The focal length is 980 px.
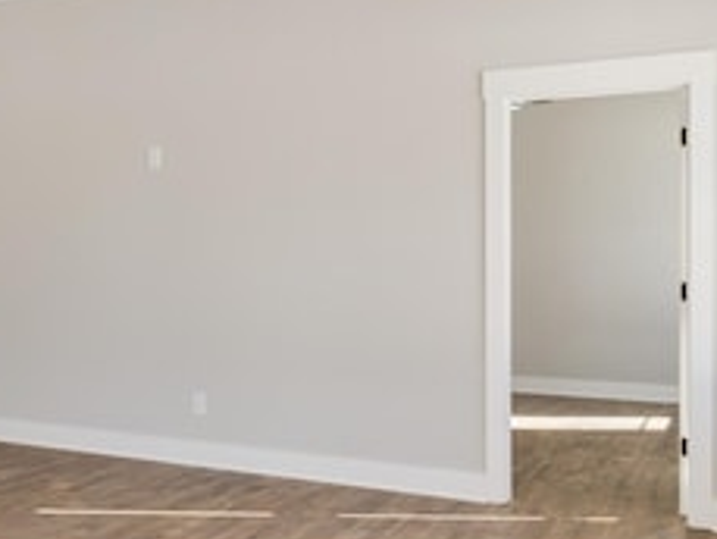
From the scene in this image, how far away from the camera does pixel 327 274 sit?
564 cm

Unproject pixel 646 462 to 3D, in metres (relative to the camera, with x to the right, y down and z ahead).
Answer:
(1.65, 1.14, 6.49)

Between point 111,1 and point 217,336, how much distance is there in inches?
88.6

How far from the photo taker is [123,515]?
480 cm

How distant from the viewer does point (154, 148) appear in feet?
19.7

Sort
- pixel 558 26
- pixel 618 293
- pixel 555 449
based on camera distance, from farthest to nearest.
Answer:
pixel 618 293
pixel 555 449
pixel 558 26

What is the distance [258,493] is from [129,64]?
8.98 feet

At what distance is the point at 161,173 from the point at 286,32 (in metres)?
1.17

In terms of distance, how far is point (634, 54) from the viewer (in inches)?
200

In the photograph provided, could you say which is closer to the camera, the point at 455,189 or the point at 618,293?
the point at 455,189

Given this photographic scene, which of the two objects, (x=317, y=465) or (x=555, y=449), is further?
(x=555, y=449)

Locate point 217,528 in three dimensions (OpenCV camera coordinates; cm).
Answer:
(-68, 121, 467)

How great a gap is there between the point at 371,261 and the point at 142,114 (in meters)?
1.75

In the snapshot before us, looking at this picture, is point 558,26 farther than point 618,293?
No

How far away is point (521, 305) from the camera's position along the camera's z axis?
9338 millimetres

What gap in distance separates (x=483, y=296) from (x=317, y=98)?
1420 mm

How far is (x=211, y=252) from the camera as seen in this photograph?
5.89 metres

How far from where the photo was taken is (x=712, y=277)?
5.00 m

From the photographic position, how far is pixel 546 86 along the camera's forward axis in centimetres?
522

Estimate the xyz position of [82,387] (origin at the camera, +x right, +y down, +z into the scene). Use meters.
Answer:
(-1.79, 0.77, 6.23)

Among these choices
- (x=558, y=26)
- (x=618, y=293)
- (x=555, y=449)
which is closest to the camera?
(x=558, y=26)

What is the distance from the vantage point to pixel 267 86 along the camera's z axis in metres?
5.72

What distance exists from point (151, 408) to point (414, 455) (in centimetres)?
166
